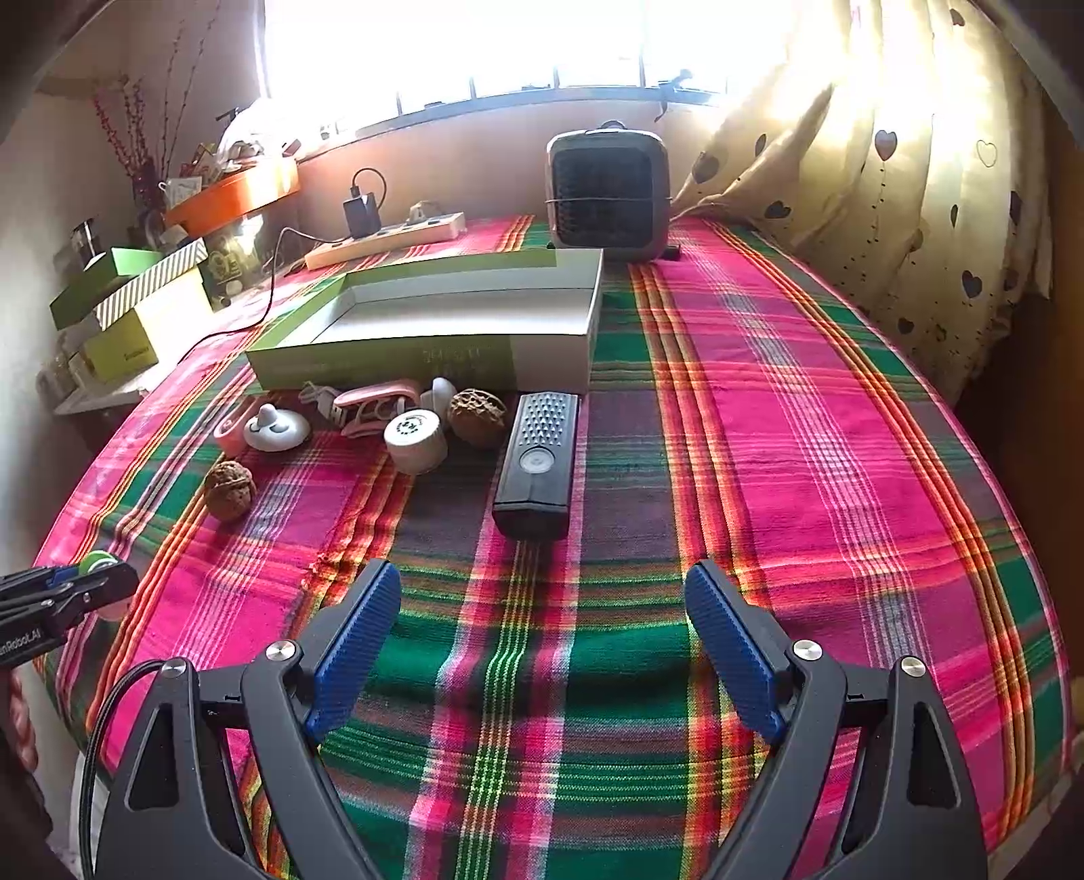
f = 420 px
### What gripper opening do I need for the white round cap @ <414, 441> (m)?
0.027 m

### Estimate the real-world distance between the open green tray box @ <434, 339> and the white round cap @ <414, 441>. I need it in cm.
6.3 cm

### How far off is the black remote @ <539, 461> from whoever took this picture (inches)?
6.1 in

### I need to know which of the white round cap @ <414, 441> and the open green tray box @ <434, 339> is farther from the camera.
The open green tray box

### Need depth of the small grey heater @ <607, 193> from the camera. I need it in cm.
32.1 cm

